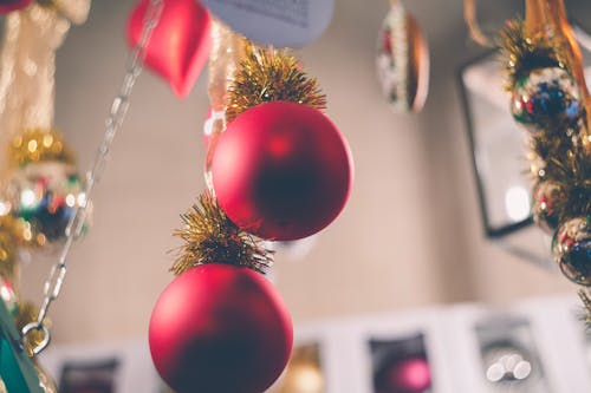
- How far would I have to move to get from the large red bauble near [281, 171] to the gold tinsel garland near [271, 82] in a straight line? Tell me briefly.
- The distance is about 9 cm.
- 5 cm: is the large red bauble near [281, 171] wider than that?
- Yes.
